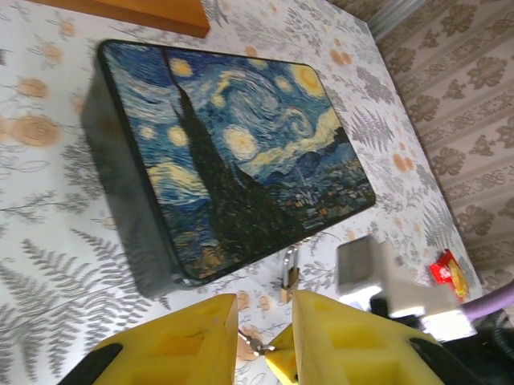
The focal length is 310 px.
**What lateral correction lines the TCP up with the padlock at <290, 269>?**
0.028m right, more or less.

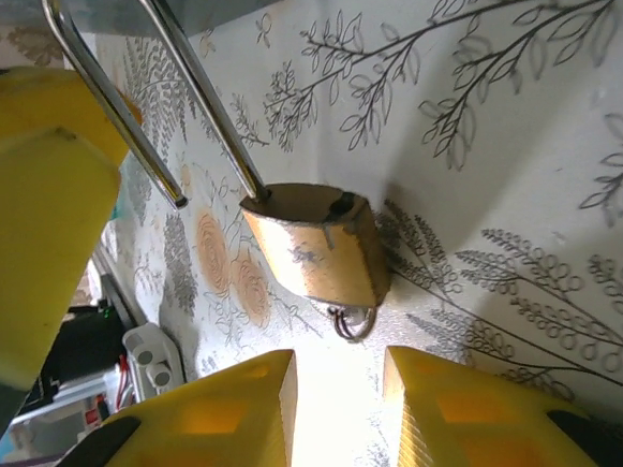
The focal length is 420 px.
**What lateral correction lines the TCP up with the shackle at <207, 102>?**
0.026m left, more or less.

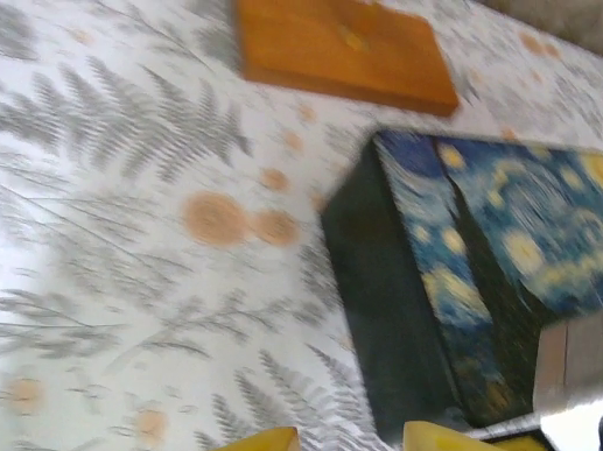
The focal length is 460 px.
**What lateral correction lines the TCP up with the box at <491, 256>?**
0.083m right, more or less.

